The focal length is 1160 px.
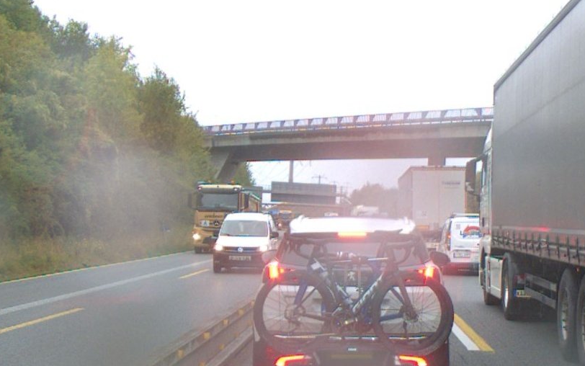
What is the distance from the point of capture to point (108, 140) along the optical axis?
2135 inches

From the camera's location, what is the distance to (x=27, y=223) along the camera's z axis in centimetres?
4600

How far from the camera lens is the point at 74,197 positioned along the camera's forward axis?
49.5 meters

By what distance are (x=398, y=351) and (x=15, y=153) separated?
1403 inches

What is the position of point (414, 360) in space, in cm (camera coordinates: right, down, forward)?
(99, 138, 939)

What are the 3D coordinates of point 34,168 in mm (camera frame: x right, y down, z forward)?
(-9572, -507, 44477)

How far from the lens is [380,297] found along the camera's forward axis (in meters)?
9.79

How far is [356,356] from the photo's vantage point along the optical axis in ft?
30.7

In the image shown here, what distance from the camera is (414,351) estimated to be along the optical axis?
945 cm

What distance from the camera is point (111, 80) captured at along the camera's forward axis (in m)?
70.3

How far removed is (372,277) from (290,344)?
0.84 m

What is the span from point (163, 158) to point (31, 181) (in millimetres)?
31377

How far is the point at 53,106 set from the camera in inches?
2057

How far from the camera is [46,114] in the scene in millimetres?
49040

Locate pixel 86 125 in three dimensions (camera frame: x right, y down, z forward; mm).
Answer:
(-9253, -2480, 53523)

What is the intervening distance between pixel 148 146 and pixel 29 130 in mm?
20520
